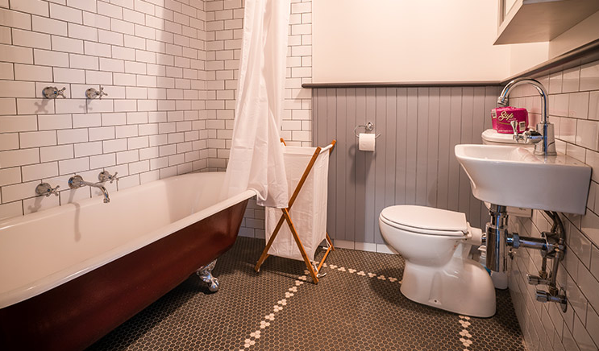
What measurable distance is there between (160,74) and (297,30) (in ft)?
3.73

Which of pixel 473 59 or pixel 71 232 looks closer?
pixel 71 232

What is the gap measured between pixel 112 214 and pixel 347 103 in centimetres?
188

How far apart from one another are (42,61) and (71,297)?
1.39m

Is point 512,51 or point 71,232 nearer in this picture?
point 71,232

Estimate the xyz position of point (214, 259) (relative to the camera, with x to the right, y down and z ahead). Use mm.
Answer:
(-535, 532, 2518)

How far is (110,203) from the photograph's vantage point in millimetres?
2484

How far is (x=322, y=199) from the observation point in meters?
2.98

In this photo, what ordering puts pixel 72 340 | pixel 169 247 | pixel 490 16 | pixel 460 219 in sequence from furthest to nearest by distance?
pixel 490 16
pixel 460 219
pixel 169 247
pixel 72 340

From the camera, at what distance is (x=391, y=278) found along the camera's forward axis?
9.05 ft

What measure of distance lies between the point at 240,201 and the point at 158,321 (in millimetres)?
816

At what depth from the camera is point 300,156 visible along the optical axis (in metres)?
2.78

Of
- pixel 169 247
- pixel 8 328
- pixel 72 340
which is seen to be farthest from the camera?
pixel 169 247

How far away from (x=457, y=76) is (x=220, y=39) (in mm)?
2023

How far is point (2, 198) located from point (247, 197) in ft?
4.22

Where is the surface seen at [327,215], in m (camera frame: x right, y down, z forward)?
(0.24, 0.34, 3.35)

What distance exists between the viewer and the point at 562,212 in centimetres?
150

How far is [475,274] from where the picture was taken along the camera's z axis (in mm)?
2333

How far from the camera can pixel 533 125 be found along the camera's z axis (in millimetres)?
2094

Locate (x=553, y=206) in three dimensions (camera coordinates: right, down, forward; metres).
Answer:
(0.84, 0.10, 1.32)

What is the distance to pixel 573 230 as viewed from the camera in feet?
4.51

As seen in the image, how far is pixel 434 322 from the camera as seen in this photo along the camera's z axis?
224 centimetres
